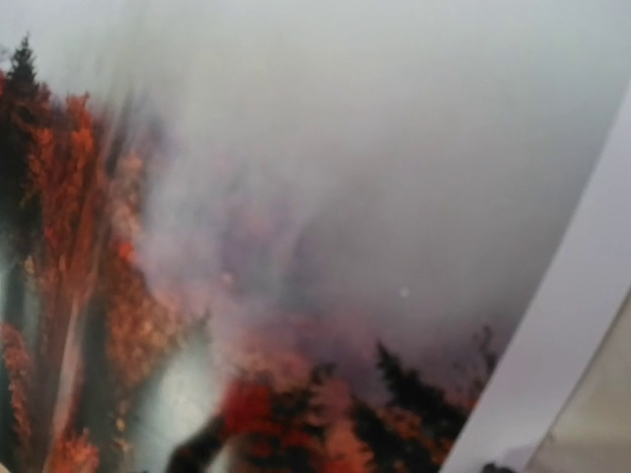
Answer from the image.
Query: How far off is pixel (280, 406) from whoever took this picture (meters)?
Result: 0.14 meters
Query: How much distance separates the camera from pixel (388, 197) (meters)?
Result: 0.11 meters
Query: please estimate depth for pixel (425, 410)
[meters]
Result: 0.11 meters
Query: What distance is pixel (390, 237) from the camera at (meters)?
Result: 0.11 meters
